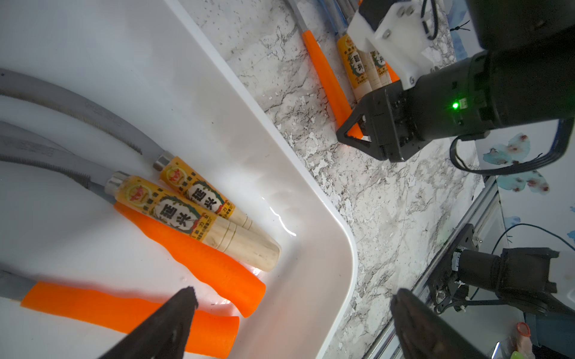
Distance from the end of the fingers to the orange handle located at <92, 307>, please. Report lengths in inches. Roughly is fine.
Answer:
About 6in straight-line.
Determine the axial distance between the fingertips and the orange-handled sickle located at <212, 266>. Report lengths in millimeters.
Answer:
About 65mm, forward only.
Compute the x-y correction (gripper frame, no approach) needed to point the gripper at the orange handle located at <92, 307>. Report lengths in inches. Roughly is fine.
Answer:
The sideways and vertical offset from the gripper's axis to the orange handle located at <92, 307> is 6in to the left and 2in down.
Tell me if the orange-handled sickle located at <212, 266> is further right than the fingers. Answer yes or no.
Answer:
No.
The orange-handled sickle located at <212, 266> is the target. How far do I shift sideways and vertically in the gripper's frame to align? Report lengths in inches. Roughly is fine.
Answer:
Move the gripper 3in to the left and 2in down.
